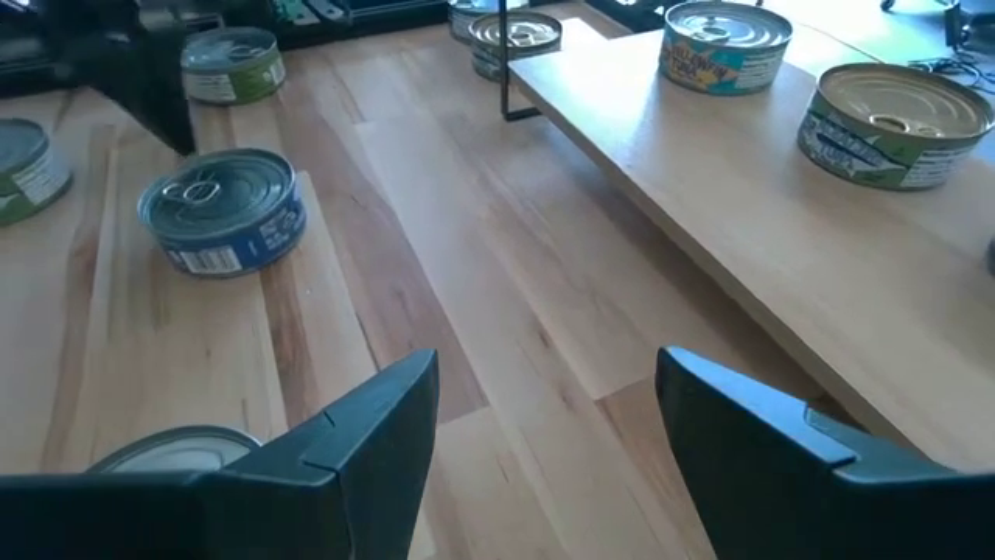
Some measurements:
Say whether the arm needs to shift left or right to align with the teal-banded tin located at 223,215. left
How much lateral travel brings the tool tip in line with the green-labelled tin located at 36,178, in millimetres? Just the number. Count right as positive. -315
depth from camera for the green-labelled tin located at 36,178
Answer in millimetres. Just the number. 323
